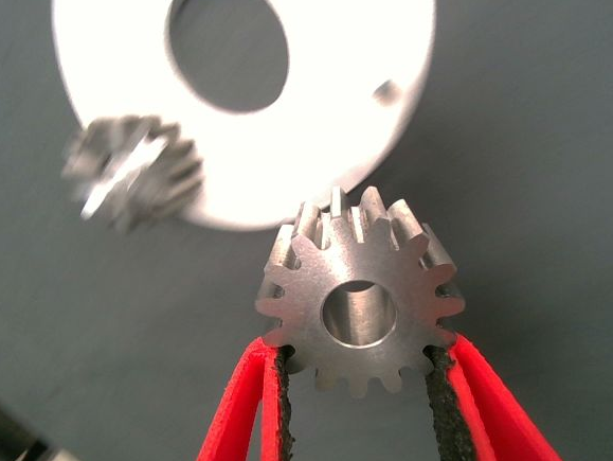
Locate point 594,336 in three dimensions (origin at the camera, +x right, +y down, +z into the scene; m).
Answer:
(0.121, 0.044, 0.164)

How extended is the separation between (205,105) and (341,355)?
0.119 metres

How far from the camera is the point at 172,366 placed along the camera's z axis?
21.7 cm

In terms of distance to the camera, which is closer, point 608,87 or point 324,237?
point 324,237

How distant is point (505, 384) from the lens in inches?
7.10

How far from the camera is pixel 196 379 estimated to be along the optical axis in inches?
8.54

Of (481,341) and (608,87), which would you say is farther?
(481,341)

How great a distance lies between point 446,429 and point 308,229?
0.047 meters

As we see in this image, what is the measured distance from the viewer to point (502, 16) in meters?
0.135

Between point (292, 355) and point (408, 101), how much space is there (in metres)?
0.104

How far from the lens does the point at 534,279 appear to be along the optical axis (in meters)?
0.162

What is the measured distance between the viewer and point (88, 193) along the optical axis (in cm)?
14.9

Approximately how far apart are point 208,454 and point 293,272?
0.034 m

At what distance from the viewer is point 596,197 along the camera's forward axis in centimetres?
14.7

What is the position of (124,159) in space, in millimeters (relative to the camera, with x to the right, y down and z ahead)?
(-63, -24, 143)

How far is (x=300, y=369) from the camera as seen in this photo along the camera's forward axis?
8.6 cm

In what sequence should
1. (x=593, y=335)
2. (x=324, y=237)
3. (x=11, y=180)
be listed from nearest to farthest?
1. (x=324, y=237)
2. (x=593, y=335)
3. (x=11, y=180)

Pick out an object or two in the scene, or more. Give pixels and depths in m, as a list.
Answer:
- disc [327,160]: 0.158 m
- seated gear [138,170]: 0.144 m
